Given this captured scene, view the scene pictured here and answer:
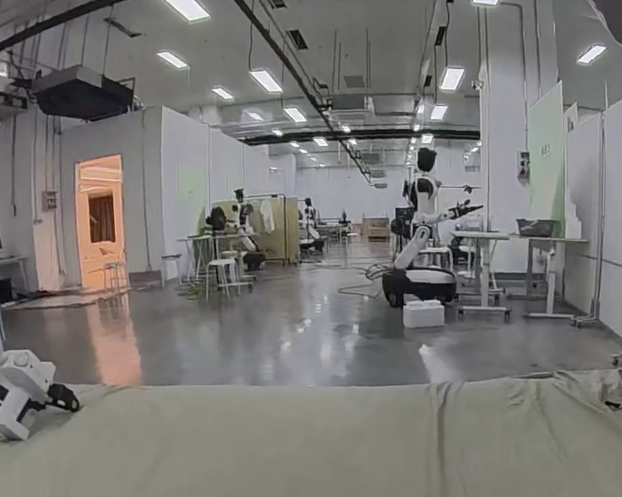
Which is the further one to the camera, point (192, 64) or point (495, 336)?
point (192, 64)

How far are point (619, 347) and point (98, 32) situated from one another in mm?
8128

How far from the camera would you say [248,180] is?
751.9 cm

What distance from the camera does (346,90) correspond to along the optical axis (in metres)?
7.92

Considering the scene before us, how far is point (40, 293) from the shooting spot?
6524 millimetres

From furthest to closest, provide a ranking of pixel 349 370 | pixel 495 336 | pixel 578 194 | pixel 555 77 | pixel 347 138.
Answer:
pixel 347 138 > pixel 555 77 > pixel 578 194 > pixel 495 336 > pixel 349 370

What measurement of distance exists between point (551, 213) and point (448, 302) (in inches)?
49.92

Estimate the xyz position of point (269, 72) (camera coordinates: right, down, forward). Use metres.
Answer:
(-0.819, -3.092, 7.378)

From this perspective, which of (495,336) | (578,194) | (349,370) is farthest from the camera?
(578,194)

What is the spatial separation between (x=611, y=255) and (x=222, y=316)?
3655 mm

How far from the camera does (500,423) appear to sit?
679mm

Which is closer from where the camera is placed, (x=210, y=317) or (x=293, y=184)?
(x=210, y=317)

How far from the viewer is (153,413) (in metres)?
0.86

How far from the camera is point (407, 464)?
0.59m

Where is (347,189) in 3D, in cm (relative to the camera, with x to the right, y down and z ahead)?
(59.2, -100.0, 727.0)

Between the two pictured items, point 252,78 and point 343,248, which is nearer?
point 343,248

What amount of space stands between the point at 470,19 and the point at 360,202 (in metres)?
3.50

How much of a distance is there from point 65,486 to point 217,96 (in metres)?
8.01

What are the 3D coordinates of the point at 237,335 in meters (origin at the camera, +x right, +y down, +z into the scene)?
(-0.648, 0.725, 3.696)

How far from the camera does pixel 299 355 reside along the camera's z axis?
2997 millimetres

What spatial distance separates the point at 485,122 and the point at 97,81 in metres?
5.87

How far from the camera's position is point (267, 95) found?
308.07 inches

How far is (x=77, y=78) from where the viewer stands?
580.1 centimetres
